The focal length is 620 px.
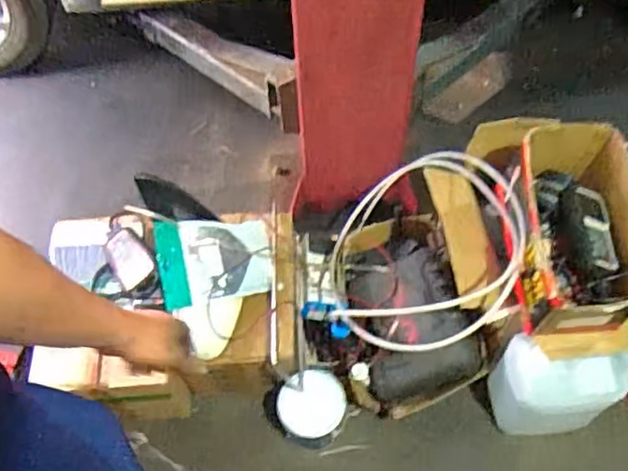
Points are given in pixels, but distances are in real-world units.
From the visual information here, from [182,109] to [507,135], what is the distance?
1.27 m

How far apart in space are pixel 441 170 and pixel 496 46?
2.967 feet

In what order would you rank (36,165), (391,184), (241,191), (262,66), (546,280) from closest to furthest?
1. (546,280)
2. (391,184)
3. (262,66)
4. (241,191)
5. (36,165)

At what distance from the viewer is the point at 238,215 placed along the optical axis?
1538mm

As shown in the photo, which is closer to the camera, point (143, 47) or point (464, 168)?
point (464, 168)

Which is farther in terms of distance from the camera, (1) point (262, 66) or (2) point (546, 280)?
(1) point (262, 66)

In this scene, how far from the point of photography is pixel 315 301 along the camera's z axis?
154.5 centimetres

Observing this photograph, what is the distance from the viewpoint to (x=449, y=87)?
225.5cm

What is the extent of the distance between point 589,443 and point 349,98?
1.11m

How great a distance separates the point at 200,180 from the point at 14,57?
88.2 cm

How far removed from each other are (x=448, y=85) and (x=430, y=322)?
116.9cm

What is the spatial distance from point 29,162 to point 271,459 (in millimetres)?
1603

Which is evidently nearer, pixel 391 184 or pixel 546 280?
pixel 546 280

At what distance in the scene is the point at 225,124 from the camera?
219.1 centimetres

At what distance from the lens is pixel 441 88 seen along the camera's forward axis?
2.26 meters

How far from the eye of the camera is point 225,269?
1.40 metres

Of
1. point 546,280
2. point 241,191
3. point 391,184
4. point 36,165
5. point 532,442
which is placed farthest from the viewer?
point 36,165

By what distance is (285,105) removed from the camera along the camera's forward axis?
6.476 ft

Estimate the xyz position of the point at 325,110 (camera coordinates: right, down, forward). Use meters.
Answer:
(0.034, -0.381, 1.901)

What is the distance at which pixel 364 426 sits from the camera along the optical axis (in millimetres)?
1545

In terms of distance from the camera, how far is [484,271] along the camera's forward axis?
136.2 cm

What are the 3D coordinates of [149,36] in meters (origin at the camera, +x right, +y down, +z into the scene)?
(-0.584, -0.704, 2.236)

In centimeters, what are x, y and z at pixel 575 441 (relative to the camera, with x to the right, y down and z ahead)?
(62.9, 49.6, 148.0)
